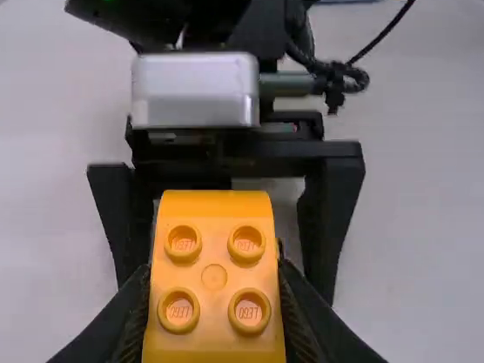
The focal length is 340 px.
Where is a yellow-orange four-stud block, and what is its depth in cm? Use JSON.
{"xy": [214, 328], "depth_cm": 7.7}
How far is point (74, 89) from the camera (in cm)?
34.0
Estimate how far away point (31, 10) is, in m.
0.495
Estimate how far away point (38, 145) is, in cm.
28.4
